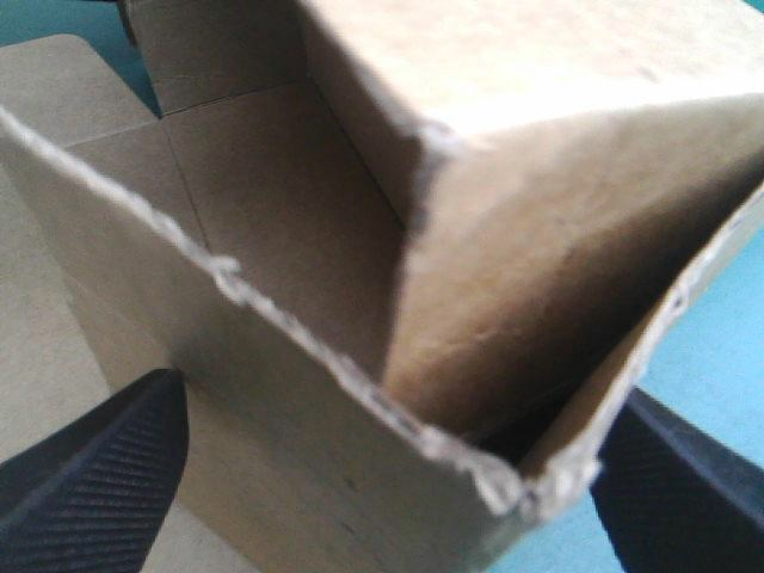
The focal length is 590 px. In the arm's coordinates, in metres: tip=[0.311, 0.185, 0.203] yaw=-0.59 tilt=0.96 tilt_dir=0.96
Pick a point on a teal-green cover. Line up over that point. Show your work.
Teal-green cover: at (716, 333)
Where the gripper would land: (367, 530)
Offset right in the image ≈ 0.161 m
Offset up in the image ≈ 0.090 m
Image right, in the arm's axes = (cos(yaw), sin(yaw)) = (cos(-0.59), sin(-0.59)) = (0.831, -0.556)
Image up, in the arm's axes = (-sin(yaw), cos(yaw)) = (0.556, 0.831)
Move = offset right × image right + offset up × image up = 0.161 × (0.831, -0.556) + 0.090 × (0.556, 0.831) = (0.184, -0.015) m
Target = tip + move = (0.311, 0.185) + (0.184, -0.015) = (0.495, 0.170) m
Distance to move = √(0.184² + (-0.015)²) = 0.185 m
Lined up before moving (within 0.02 m)? 0.185 ≥ 0.02, so no
